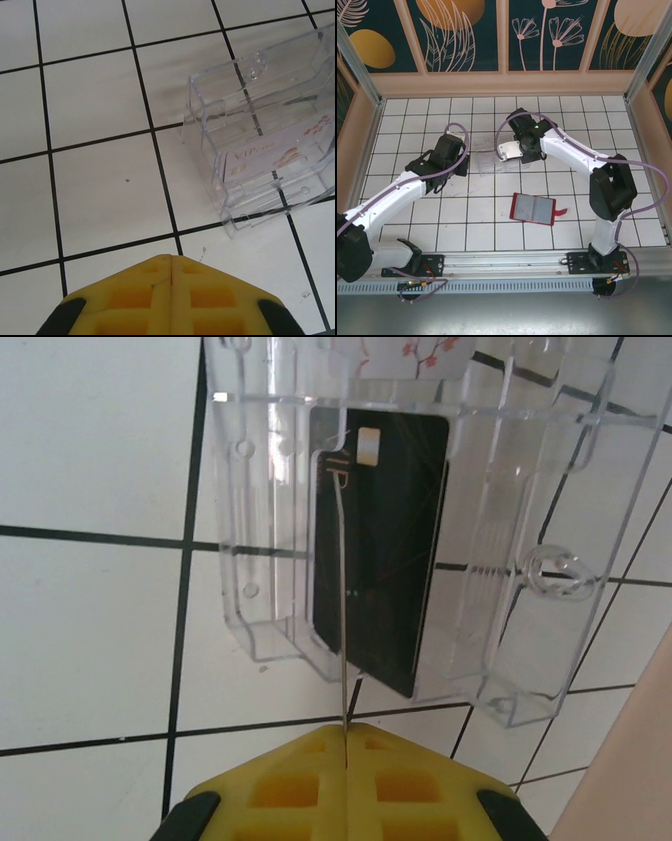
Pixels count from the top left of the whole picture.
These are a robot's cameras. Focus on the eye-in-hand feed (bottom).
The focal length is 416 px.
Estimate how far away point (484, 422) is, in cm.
19.9
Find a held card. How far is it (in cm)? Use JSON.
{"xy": [388, 568], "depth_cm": 13.8}
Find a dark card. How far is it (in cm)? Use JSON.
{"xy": [388, 547], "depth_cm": 13.5}
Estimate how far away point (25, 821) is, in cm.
19.4
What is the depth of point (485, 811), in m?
0.057
